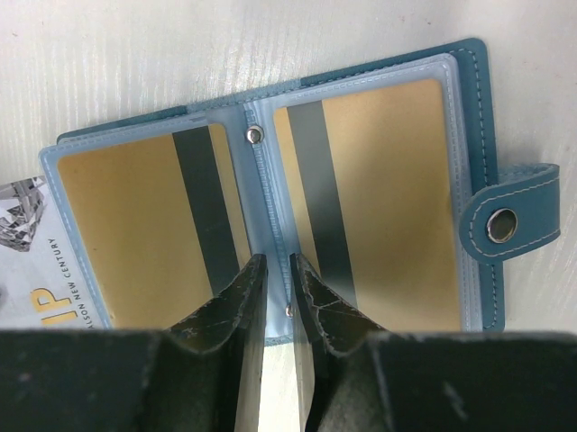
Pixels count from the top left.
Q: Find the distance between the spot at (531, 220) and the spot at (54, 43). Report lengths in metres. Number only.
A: 0.185
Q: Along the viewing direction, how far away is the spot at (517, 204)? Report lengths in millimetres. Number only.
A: 118
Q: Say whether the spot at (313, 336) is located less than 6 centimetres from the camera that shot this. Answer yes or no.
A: no
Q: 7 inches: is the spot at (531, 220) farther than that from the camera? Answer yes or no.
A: no
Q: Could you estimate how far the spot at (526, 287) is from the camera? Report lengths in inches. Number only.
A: 5.5
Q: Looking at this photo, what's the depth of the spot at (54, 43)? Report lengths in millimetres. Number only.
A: 152
